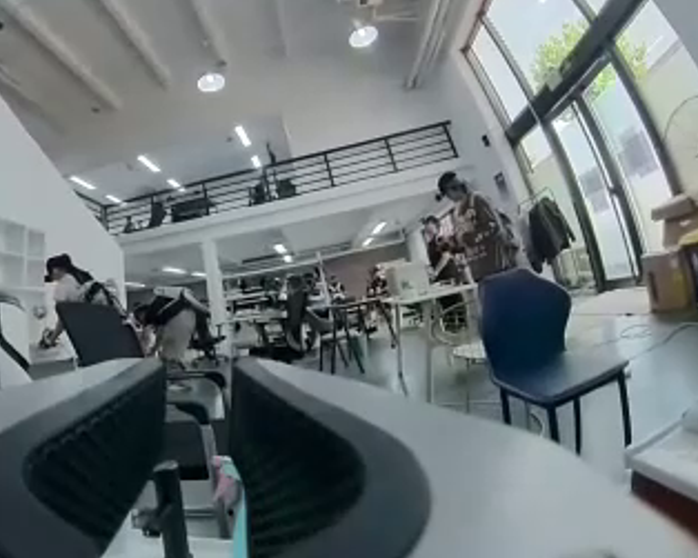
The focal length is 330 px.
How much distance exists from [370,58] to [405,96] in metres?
0.978

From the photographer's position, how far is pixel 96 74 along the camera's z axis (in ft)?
13.384

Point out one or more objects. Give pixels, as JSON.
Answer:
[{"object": "bottle", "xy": [236, 516]}]

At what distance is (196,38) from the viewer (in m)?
4.373

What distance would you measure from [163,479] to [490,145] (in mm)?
5727

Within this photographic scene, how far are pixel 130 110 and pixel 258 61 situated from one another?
2.895m

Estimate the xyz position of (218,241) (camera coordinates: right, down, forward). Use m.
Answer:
(-2.197, -0.607, 5.541)

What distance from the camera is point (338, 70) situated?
5696 millimetres

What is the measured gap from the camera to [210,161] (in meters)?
7.113

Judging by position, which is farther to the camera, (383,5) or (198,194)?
(198,194)

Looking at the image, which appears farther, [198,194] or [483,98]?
[198,194]

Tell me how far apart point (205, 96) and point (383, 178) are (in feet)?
12.145

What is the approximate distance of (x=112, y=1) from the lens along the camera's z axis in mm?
2866

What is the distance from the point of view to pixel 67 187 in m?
2.798

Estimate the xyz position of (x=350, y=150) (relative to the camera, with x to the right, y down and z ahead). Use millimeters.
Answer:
(114, -2204, 5795)

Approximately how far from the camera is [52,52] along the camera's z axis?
3029 millimetres

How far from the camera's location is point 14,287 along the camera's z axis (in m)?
1.868

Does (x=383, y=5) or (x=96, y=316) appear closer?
(x=96, y=316)
